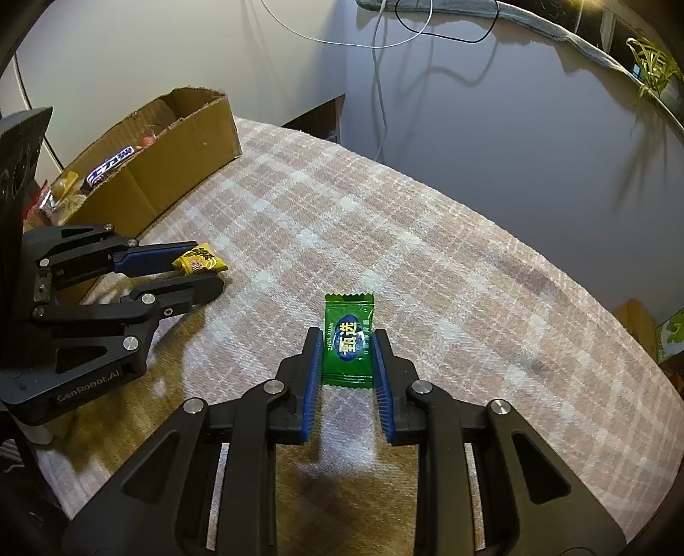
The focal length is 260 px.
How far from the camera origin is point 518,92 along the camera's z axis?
0.333 m

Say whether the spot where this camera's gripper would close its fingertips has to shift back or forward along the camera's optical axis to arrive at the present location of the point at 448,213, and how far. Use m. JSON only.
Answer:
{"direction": "forward", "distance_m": 0.043}

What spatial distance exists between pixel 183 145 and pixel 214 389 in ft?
0.576

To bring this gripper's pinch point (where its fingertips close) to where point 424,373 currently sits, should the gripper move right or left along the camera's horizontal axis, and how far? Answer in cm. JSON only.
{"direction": "right", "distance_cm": 3.8}

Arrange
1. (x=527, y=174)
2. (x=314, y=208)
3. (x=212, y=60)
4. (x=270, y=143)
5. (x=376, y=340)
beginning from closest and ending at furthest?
(x=376, y=340) < (x=314, y=208) < (x=270, y=143) < (x=212, y=60) < (x=527, y=174)

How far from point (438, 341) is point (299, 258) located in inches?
3.57

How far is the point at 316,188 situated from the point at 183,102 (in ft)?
0.763

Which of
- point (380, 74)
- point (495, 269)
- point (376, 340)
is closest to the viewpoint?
point (376, 340)

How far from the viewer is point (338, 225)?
16.7 centimetres

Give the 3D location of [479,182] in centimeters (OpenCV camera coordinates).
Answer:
(32.4, -20.6, 54.5)

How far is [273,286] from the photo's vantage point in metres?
0.145

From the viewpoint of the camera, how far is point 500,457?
0.045m

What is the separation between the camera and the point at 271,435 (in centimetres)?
6.2

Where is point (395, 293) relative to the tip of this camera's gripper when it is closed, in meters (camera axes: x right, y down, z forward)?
(0.027, -0.024, 0.012)

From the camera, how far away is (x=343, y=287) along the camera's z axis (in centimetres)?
14.3

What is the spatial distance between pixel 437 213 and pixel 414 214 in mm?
17

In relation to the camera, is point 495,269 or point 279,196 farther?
point 279,196

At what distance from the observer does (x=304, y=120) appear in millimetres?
608

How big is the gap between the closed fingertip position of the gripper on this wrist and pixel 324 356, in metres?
0.016

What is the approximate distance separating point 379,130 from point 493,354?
2.137 ft

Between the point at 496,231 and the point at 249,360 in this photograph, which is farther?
the point at 496,231

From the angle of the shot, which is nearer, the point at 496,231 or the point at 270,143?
the point at 496,231

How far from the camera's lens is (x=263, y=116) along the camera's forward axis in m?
0.443

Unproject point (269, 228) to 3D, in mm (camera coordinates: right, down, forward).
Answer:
(-49, -27, 167)

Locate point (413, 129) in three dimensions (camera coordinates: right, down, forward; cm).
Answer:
(16.9, -33.9, 56.0)

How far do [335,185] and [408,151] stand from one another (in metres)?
0.524

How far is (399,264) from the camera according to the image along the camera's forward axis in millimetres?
150
